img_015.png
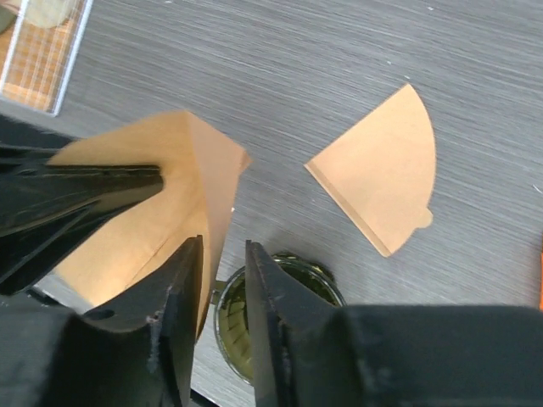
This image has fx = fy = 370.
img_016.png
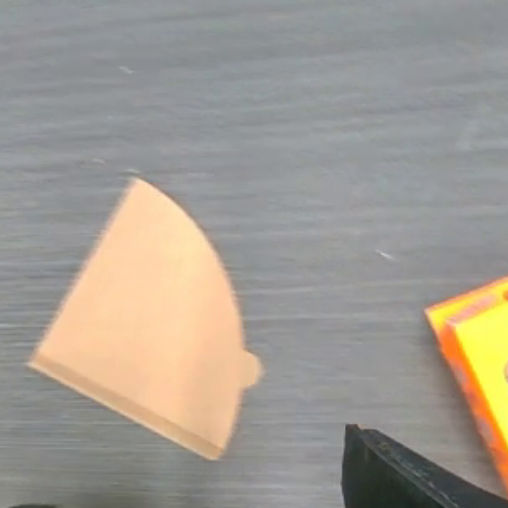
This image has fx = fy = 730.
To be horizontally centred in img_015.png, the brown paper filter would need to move left.
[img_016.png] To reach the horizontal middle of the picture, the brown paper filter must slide right.
